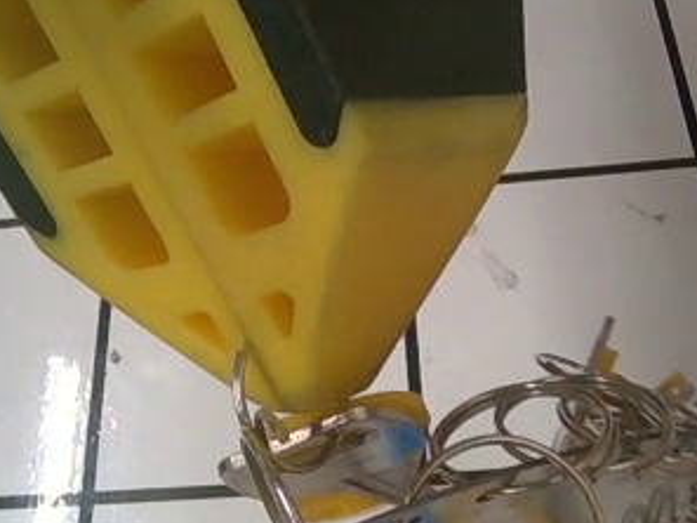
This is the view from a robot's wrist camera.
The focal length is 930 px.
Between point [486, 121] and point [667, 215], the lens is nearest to point [486, 121].
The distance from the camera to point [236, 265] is 9.6 centimetres.
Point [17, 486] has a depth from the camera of 28.0 centimetres.
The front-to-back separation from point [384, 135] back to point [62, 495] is 19.5 centimetres.
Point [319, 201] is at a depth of 8.6 centimetres.
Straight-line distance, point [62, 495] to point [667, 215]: 20.8 centimetres.
